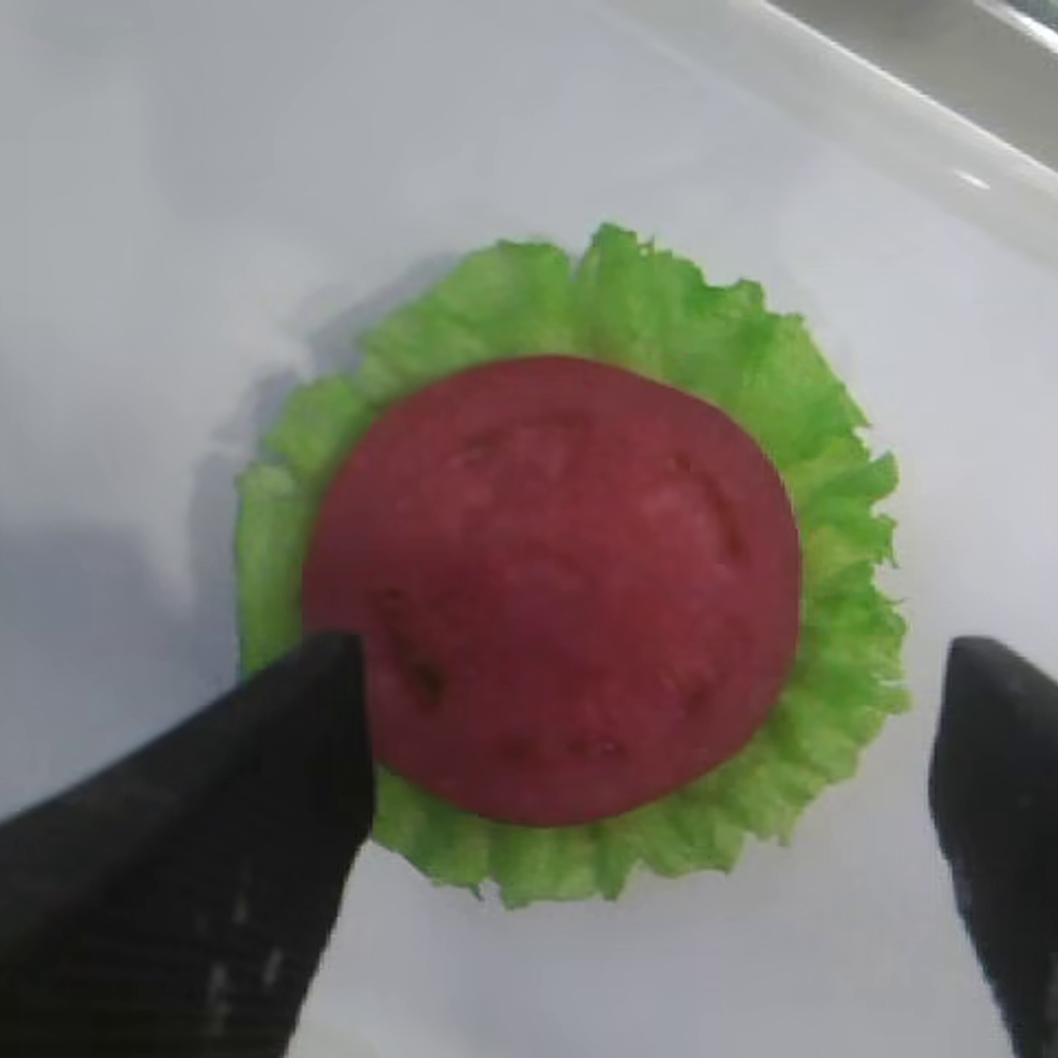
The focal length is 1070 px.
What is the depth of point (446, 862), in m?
0.187
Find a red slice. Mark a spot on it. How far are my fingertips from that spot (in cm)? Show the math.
Where the fingertips would meet: at (657, 716), depth ≈ 12.2 cm
Red slice: at (558, 549), depth ≈ 17.0 cm
Ahead = object depth − fingertip depth = 17.0 − 12.2 = 4.8 cm
Right of the fingertips ≈ -1.6 cm
Down from the fingertips ≈ -1.7 cm
Distance = √(ahead² + right² + down²) = √(4.8² + (-1.6)² + (-1.7)²) = 5.3 cm
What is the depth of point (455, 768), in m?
0.176
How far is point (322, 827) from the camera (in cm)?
10.7
